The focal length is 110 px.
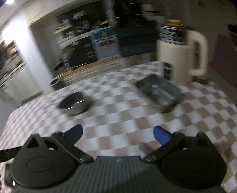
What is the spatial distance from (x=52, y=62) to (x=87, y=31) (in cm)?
98.7

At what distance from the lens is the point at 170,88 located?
1.037 feet

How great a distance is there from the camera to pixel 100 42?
164.1cm

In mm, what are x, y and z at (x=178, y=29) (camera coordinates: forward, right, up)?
(234, 173, 208)

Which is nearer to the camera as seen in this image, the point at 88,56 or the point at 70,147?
the point at 70,147

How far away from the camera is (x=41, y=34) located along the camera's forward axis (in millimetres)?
1468

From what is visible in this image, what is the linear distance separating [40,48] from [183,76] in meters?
2.212

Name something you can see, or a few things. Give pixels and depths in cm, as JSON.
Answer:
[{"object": "cream kettle", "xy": [181, 55], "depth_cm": 27.9}]

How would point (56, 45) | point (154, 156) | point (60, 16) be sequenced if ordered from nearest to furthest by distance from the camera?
point (154, 156)
point (60, 16)
point (56, 45)

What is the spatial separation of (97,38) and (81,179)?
6.301 feet

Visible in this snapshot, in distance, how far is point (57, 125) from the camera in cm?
34.5

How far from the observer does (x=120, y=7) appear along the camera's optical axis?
48.95 inches

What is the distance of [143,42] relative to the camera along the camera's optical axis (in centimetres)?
167.2

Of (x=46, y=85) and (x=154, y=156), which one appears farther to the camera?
(x=46, y=85)

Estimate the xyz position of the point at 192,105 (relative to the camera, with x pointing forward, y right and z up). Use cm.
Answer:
(28.5, 22.8, -1.4)

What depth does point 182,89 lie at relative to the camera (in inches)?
13.48

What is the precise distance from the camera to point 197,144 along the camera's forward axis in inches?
2.63

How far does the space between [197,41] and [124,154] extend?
0.375 metres
